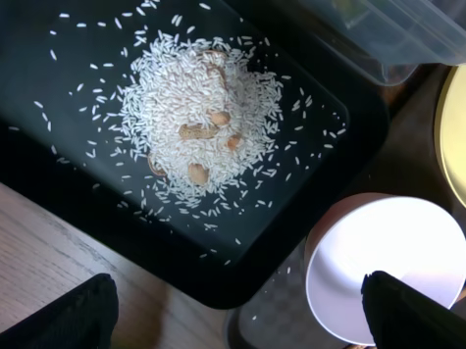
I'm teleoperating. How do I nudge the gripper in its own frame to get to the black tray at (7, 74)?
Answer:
6.2 inches to the left, 1.6 inches up and 6.1 inches forward
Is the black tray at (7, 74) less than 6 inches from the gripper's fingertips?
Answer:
no
